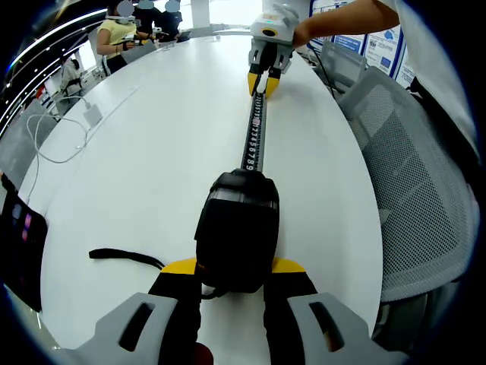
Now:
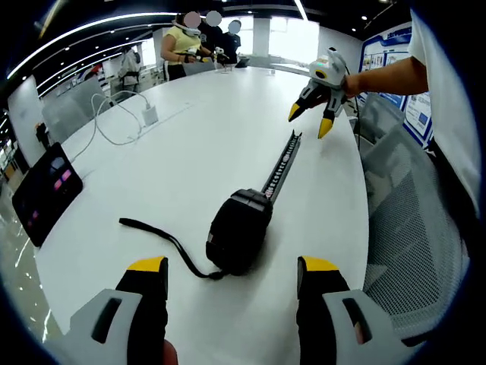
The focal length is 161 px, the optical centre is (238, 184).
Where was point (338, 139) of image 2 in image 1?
[308, 89]
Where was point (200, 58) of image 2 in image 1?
[139, 41]
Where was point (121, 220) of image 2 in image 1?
[91, 255]
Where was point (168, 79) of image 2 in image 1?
[110, 73]
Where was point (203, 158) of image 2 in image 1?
[158, 144]
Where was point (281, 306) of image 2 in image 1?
hidden
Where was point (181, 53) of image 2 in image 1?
[118, 43]
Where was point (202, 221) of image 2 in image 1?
[179, 226]
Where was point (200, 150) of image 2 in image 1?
[154, 135]
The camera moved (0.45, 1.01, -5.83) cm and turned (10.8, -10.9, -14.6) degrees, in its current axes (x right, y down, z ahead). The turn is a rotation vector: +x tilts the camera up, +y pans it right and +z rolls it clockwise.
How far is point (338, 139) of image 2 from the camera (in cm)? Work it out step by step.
Same point in image 1: (308, 89)
Lens distortion: too large to triangulate
Depth by eye ≈ 40.8 cm
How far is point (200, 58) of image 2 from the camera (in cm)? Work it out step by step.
Same point in image 1: (139, 41)
Lens distortion: too large to triangulate
Depth by eye ≈ 110.5 cm
